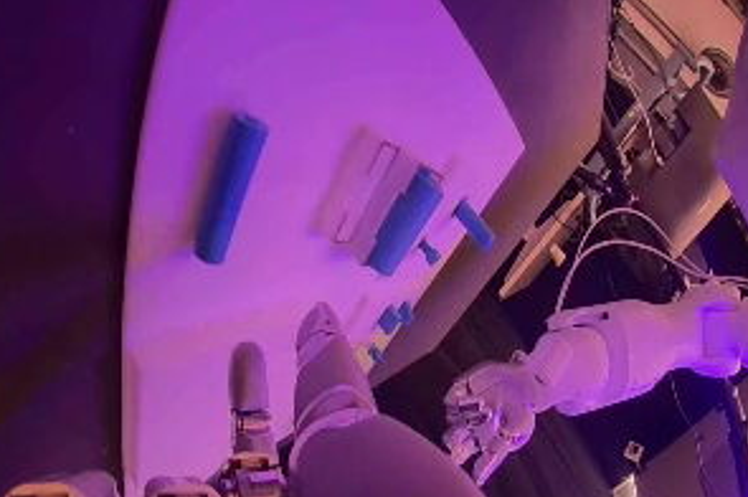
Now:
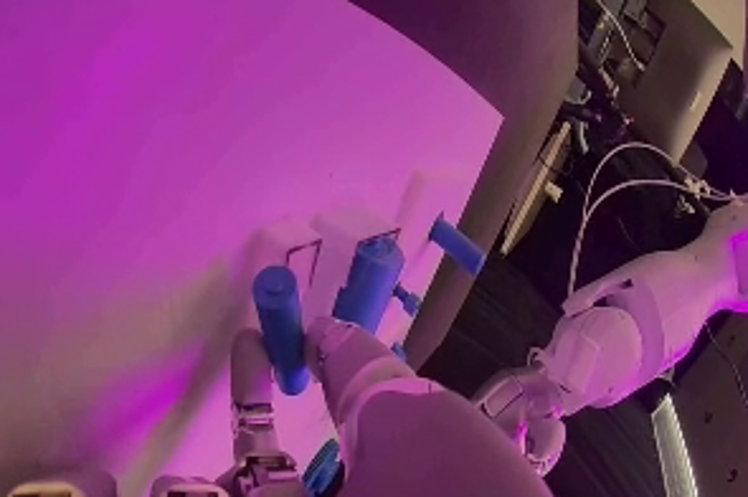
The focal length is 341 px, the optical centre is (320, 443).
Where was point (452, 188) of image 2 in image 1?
[478, 181]
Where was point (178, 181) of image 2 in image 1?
[346, 61]
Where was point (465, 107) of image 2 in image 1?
[498, 120]
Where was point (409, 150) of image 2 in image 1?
[457, 130]
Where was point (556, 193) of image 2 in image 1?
[559, 258]
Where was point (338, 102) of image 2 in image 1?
[428, 71]
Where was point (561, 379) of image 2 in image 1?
[537, 370]
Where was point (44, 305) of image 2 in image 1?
[263, 72]
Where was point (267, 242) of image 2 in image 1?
[369, 132]
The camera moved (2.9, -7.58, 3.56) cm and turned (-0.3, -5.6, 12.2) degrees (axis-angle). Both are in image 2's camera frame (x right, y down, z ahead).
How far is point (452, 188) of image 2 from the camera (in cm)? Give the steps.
In image 1: (478, 181)
Lens distortion: too large to triangulate
Estimated depth ≈ 21.9 cm
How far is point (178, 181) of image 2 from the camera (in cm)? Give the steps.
In image 1: (346, 61)
Lens distortion: too large to triangulate
Estimated depth ≈ 7.1 cm
